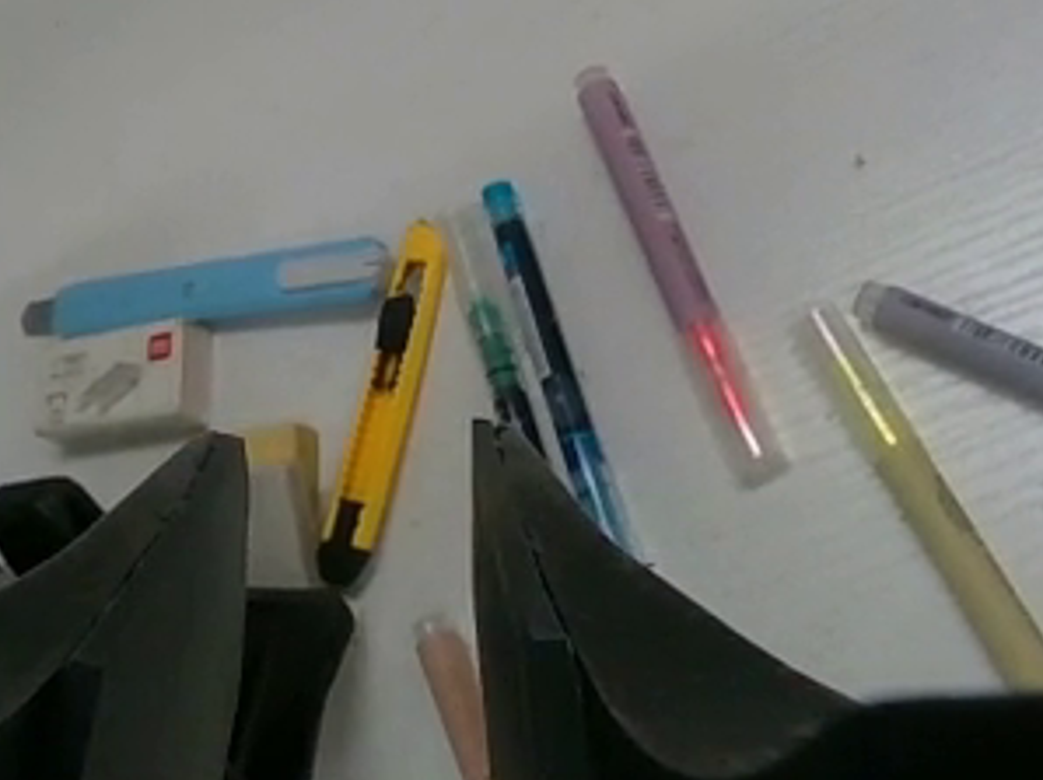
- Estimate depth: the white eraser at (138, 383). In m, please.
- 0.411 m
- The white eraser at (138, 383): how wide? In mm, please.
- 33 mm
